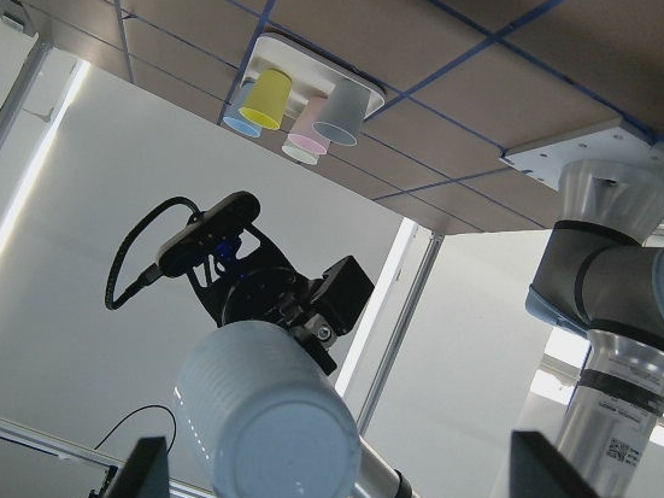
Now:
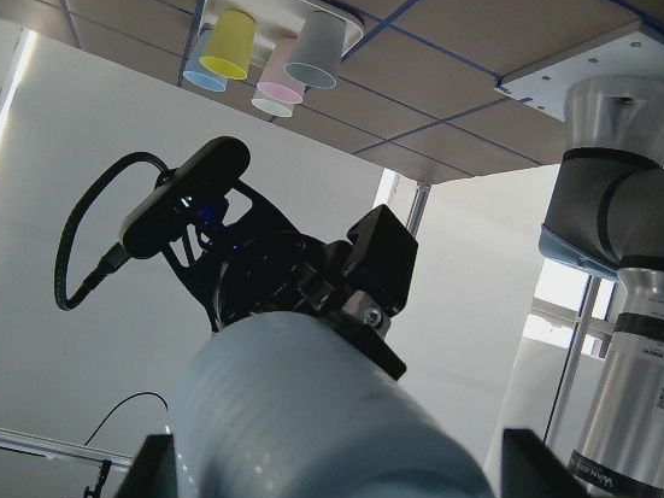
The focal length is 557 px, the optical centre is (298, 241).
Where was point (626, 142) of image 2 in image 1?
[608, 219]
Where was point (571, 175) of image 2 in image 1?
[558, 243]
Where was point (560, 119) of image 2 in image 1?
[557, 192]
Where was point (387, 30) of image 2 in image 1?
[406, 101]
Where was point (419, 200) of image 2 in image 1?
[432, 249]
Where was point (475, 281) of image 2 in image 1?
[486, 332]
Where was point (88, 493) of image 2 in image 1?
[93, 496]
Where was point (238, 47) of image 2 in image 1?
[274, 102]
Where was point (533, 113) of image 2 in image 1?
[534, 183]
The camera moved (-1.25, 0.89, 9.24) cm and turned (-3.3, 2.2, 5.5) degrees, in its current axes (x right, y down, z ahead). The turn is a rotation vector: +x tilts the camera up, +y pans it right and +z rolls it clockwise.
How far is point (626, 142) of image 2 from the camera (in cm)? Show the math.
In image 1: (608, 219)
Lens distortion: small
With the camera's turn undone = (608, 219) rotated by (3.3, -2.2, -5.5) degrees = (577, 159)
Disparity in x = 577 - 626 = -49 px
Pixels from centre = 577 - 298 = 279 px
Depth = (focal length × move right - pixels from centre × move ahead) / disparity = (557 × (-1.25) - 279 × 9.24) / (-49) = (-696.25 - 2577.96) / (-49) = -3274.21 / (-49) = 66.8 cm
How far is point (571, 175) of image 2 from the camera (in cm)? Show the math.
In image 1: (558, 243)
Lens distortion: small
With the camera's turn undone = (558, 243) rotated by (3.3, -2.2, -5.5) degrees = (531, 188)
Disparity in x = 531 - 571 = -40 px
Pixels from centre = 531 - 298 = 233 px
Depth = (focal length × move right - pixels from centre × move ahead) / disparity = (557 × (-1.25) - 233 × 9.24) / (-40) = (-696.25 - 2152.92) / (-40) = -2849.17 / (-40) = 71.2 cm
